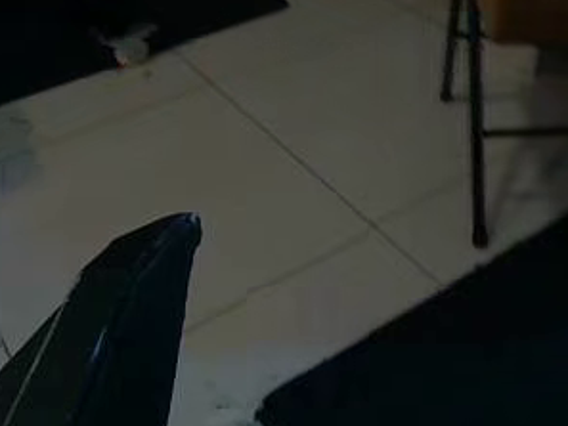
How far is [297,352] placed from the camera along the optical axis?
3.695 ft

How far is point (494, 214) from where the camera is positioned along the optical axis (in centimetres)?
128.9

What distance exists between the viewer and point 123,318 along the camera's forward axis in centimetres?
8.3

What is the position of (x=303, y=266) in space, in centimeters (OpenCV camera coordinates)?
(3.1, 8.1, 124.7)

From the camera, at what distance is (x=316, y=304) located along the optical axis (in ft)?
3.895

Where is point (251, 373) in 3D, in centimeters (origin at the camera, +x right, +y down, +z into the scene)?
(-4.2, 21.6, 111.5)

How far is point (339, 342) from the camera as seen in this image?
112.6 cm

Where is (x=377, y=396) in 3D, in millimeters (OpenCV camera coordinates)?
(124, 238, 1054)

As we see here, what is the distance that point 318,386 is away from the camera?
3.533 feet

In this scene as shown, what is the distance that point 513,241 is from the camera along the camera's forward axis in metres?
1.241

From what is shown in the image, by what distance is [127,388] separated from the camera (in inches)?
3.38

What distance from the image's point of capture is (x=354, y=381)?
1.075 meters
